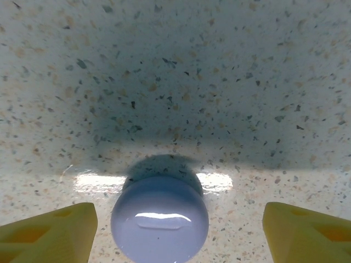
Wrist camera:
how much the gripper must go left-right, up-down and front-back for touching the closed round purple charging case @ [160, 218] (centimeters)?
0.9 left, 0.9 down, 0.5 forward
